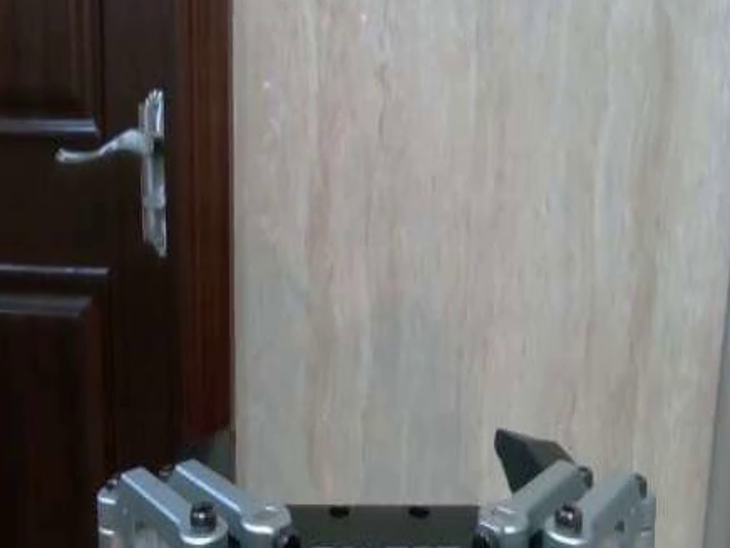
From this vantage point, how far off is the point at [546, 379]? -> Somewhere near 56.6 cm.
